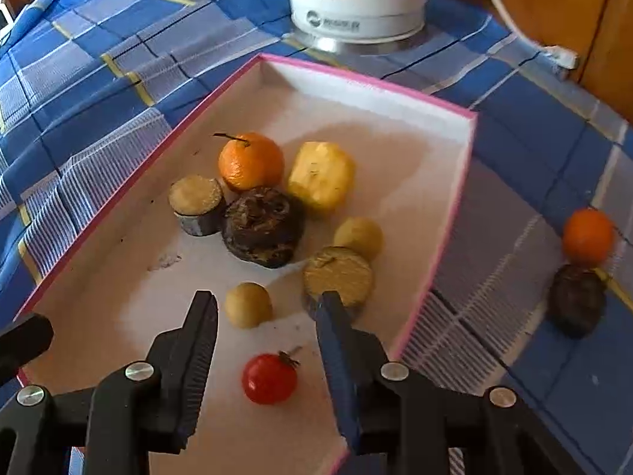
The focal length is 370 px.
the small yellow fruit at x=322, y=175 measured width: 3.9 centimetres
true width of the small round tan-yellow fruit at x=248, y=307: 2.5 centimetres
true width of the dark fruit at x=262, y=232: 4.5 centimetres
